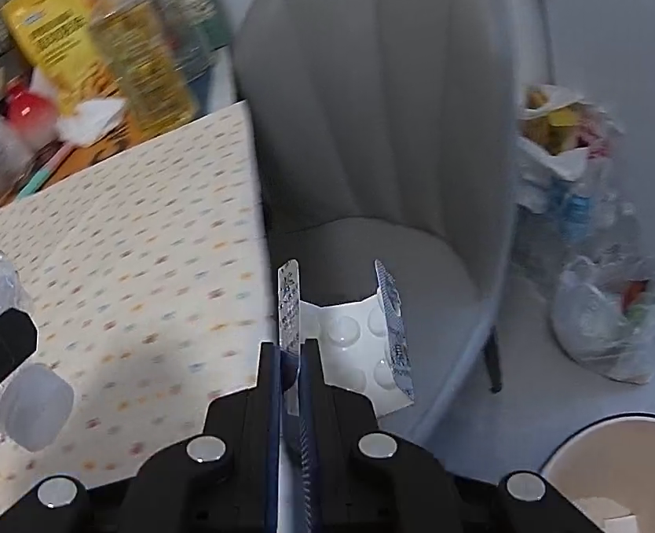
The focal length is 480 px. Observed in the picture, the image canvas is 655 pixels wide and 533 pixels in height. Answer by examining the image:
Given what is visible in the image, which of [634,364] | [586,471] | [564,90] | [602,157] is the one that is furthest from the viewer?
[564,90]

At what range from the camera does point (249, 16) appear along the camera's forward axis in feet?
2.309

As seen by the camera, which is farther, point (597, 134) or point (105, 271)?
point (597, 134)

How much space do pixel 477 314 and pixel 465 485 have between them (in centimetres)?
56.8

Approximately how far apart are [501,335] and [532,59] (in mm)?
669

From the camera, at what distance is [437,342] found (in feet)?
1.981

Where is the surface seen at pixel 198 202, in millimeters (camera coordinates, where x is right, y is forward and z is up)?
(-118, 430, 58)

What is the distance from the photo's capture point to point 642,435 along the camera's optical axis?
0.458 metres

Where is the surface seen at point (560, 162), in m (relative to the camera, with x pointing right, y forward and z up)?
(0.473, 0.878, 0.199)

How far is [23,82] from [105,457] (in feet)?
2.391

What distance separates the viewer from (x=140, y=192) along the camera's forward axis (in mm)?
482

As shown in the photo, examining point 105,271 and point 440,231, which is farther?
point 440,231

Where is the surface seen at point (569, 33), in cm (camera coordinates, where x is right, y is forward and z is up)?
(56.6, 90.7, 51.2)

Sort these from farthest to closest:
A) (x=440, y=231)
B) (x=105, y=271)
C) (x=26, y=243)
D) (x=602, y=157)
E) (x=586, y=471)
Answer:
(x=602, y=157) → (x=440, y=231) → (x=586, y=471) → (x=26, y=243) → (x=105, y=271)

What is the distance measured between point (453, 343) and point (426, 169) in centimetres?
25.5

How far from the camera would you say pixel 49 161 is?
0.665 m

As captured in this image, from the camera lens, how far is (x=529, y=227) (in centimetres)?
106.1

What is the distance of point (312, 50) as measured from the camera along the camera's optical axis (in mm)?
697

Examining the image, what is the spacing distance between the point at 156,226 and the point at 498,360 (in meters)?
0.723

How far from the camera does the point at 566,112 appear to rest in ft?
3.174

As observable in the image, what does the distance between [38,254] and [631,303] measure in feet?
3.460

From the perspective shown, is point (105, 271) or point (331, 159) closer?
point (105, 271)

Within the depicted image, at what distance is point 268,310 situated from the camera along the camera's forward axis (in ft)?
1.044
